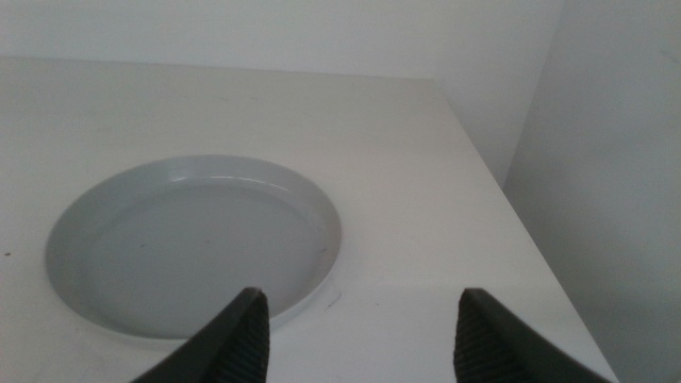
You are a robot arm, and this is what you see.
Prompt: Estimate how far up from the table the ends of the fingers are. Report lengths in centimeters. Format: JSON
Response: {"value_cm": 13.6}

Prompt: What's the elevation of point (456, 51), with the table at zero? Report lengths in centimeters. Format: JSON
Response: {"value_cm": 3.5}

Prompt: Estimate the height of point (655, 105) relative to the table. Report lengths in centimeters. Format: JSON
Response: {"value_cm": 6.4}

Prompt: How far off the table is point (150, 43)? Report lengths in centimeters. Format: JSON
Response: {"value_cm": 2.4}

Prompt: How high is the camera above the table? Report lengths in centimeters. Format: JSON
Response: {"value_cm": 22.9}

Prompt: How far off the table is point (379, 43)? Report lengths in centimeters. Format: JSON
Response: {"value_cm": 4.1}

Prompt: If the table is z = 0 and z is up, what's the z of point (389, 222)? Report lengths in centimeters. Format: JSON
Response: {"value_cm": 0.0}

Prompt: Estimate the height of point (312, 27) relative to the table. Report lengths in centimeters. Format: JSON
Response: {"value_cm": 5.6}

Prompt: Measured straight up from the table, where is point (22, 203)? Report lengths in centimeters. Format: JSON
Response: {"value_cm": 0.0}

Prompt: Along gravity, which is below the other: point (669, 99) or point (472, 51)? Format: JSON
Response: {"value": "point (472, 51)"}

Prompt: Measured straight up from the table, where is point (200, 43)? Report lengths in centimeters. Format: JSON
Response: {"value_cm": 2.8}

